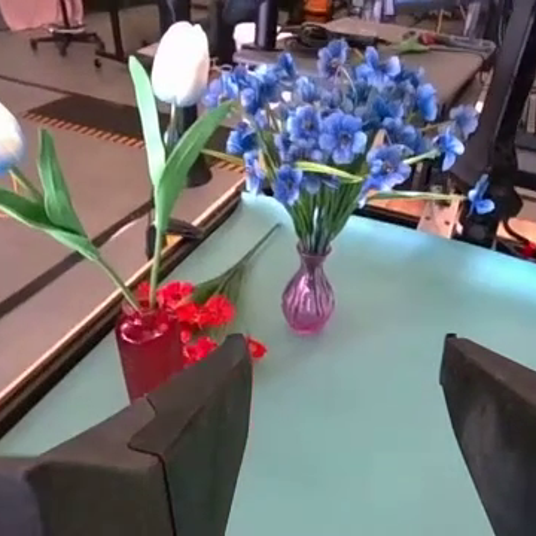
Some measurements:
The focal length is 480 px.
Which way along the image's horizontal axis does the red vase seen at (148, 328) need to go to meet the blue flower seen at (343, 140)? Pick left or right.
(a) left
(b) right
(b) right
If the pink vase seen at (307, 295) stays put, which way does the red vase seen at (148, 328) go to reach it, right or left?
(a) right
(b) left
(a) right
Quick check: is the blue flower seen at (343, 140) less than 2 inches wide?
(a) Yes
(b) No
(a) Yes
